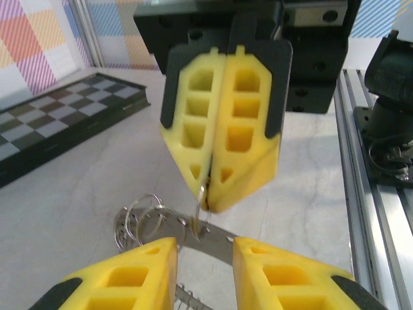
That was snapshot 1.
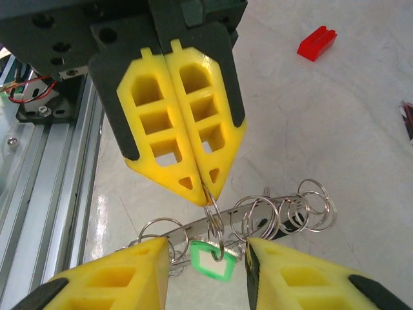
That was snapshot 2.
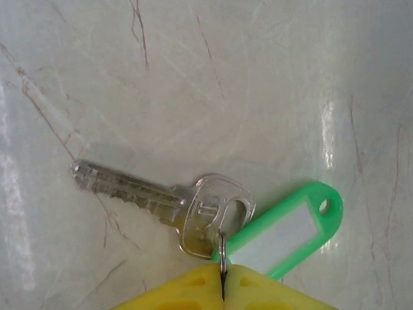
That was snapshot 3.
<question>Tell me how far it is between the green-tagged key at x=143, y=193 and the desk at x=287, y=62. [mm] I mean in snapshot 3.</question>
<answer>57 millimeters</answer>
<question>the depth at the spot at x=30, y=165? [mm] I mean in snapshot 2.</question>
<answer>277 millimeters</answer>
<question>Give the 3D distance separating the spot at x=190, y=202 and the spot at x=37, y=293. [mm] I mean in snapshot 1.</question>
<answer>184 millimeters</answer>
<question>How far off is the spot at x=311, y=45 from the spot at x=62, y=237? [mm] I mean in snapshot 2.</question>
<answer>415 millimeters</answer>
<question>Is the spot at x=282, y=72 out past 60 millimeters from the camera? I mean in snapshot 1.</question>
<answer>Yes</answer>
